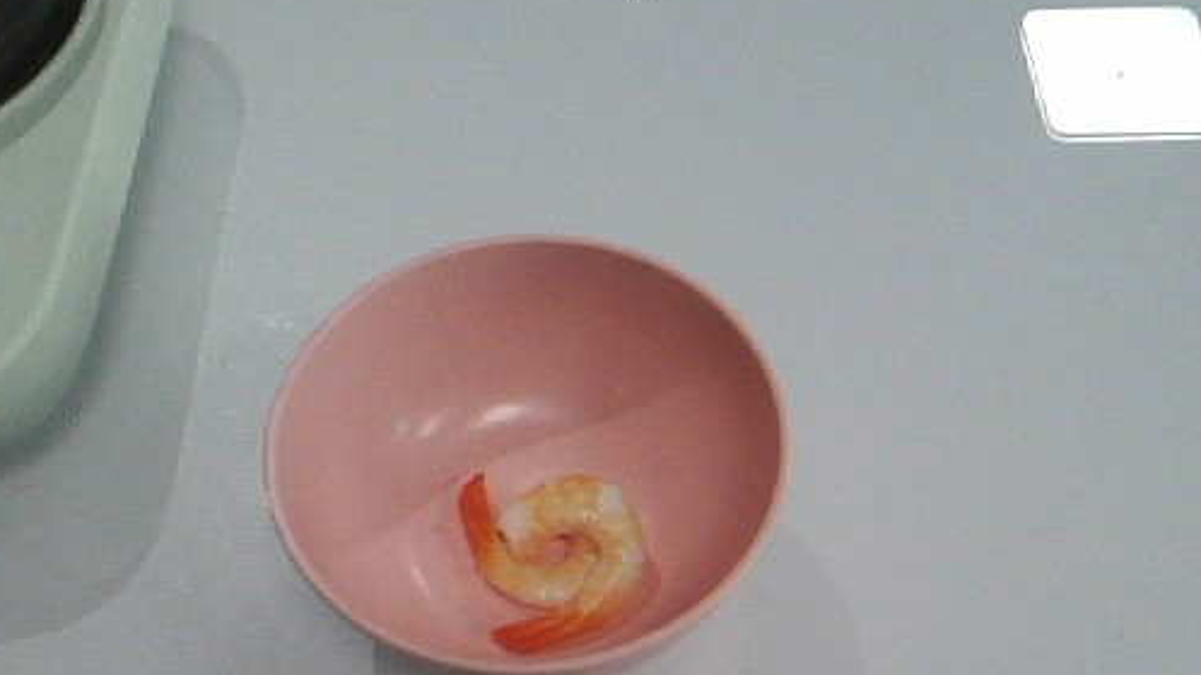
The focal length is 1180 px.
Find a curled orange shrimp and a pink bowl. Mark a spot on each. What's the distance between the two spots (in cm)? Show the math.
Curled orange shrimp: at (563, 553), depth ≈ 33.8 cm
Pink bowl: at (522, 360), depth ≈ 35.9 cm
Difference across the image ≈ 5.9 cm
Depth difference = 35.9 - 33.8 = 2.1 cm
Distance = √(difference across the image² + depth difference²) = √(5.9² + 2.1²) = 6.3 cm
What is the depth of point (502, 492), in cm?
35.2
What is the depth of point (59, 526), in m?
0.368
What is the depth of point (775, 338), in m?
0.393
